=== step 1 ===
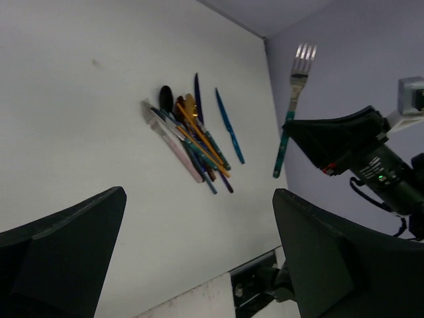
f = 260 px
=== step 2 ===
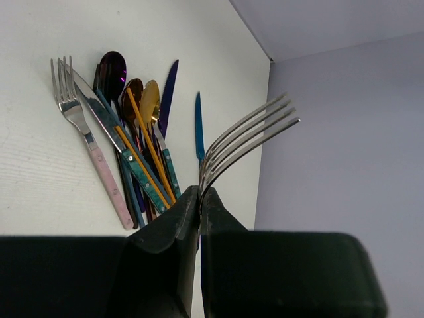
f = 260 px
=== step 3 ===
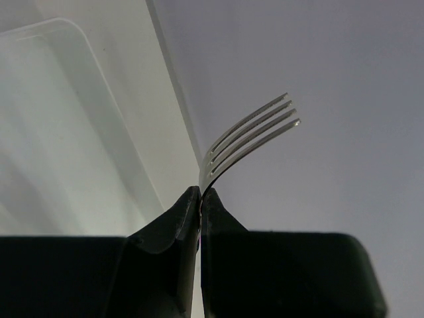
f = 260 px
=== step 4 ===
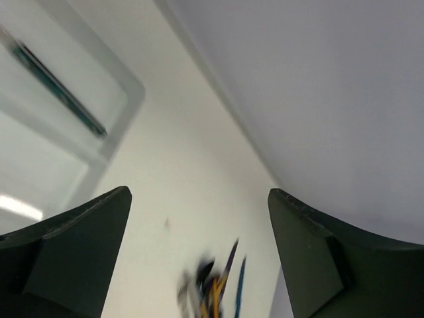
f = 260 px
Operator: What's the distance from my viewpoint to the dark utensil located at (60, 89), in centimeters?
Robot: 25.8
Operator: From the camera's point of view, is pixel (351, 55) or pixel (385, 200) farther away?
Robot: pixel (385, 200)
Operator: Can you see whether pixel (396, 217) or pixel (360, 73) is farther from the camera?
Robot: pixel (396, 217)
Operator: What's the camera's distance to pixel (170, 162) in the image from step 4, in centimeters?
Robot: 39.9
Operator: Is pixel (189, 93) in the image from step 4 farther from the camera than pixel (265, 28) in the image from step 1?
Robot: no
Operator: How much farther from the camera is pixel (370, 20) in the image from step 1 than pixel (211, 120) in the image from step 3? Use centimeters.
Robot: 34.6
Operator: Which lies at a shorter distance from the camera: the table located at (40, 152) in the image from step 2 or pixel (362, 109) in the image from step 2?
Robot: table located at (40, 152) in the image from step 2
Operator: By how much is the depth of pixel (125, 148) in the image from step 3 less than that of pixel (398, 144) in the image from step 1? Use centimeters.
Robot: 42.5
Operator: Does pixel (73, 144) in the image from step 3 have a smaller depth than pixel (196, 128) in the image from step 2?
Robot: yes
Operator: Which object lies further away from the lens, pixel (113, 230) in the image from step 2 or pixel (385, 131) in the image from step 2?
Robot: pixel (385, 131) in the image from step 2
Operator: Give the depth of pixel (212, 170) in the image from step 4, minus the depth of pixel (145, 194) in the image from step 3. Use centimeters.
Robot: 19.4
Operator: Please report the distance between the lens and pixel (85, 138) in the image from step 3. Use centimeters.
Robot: 22.0
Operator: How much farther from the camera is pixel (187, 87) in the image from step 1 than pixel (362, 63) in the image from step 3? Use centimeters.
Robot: 33.9
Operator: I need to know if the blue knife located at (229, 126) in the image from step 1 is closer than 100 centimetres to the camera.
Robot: yes
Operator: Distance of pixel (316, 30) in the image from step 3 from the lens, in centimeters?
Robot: 24.9
